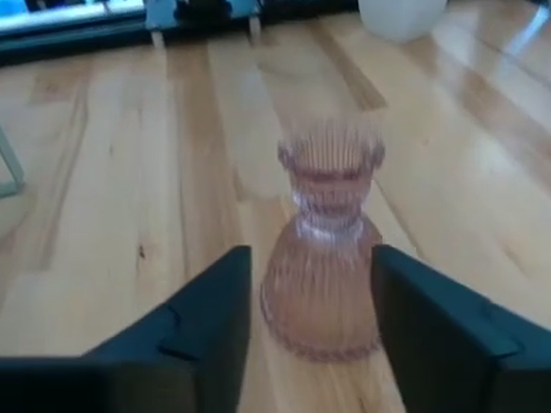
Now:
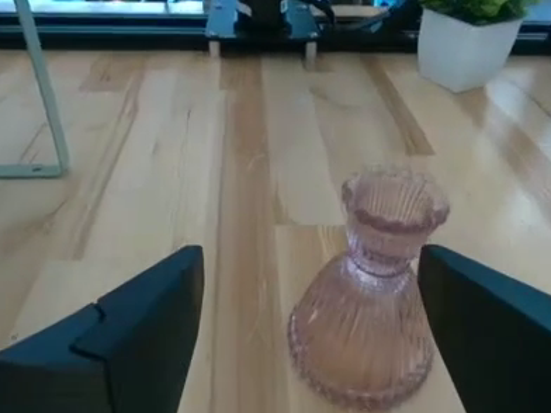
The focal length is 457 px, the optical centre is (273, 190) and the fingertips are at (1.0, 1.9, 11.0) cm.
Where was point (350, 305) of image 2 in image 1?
[310, 264]
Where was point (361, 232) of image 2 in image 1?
[303, 189]
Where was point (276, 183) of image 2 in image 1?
[234, 162]
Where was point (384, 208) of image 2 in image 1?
[323, 161]
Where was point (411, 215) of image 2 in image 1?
[349, 162]
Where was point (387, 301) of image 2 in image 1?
[347, 251]
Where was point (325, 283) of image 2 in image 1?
[285, 248]
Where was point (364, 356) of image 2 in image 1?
[333, 310]
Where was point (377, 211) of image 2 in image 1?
[316, 165]
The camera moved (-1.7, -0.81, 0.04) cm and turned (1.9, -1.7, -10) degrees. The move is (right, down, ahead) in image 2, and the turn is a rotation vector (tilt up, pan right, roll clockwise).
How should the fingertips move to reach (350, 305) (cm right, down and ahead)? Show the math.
Match in image 1: (310, 264)
Lens distortion: small
Corrected for the turn = (310, 264) rotated by (-1.9, 1.7, 10) degrees = (309, 286)
Parallax in x = 309 - 350 = -41 px
Pixels from centre = 309 - 273 = 36 px
Depth = (focal length · move right - pixels from centre · move ahead) / parallax = (457 · (-1.7) - 36 · 0.04) / (-41) = (-776.9 - 1.44) / (-41) = -778.34 / (-41) = 19.0 cm
Right of the camera = (x - centre x) · depth / focal length = (350 - 273) · 19.0 / 457 = 3.2 cm
Down from the camera = (y - centre y) · depth / focal length = (305 - 190) · 19.0 / 457 = 4.8 cm
From the fingertips = (right, down, depth) - fingertips = (3.2, 4.8, 19.0) - (1.0, 1.9, 11.0) = (2.2, 2.9, 8.0) cm
Between the fingers? no
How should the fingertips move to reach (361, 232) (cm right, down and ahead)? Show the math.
Match in image 1: (303, 189)
Lens distortion: small
Corrected for the turn = (303, 189) rotated by (-1.9, 1.7, 10) degrees = (315, 211)
Parallax in x = 315 - 361 = -46 px
Pixels from centre = 315 - 273 = 42 px
Depth = (focal length · move right - pixels from centre · move ahead) / parallax = (457 · (-1.7) - 42 · 0.04) / (-46) = (-776.9 - 1.68) / (-46) = -778.58 / (-46) = 16.9 cm
Right of the camera = (x - centre x) · depth / focal length = (361 - 273) · 16.9 / 457 = 3.3 cm
Down from the camera = (y - centre y) · depth / focal length = (232 - 190) · 16.9 / 457 = 1.6 cm
From the fingertips = (right, down, depth) - fingertips = (3.3, 1.6, 16.9) - (1.0, 1.9, 11.0) = (2.3, -0.3, 5.9) cm
Between the fingers? no
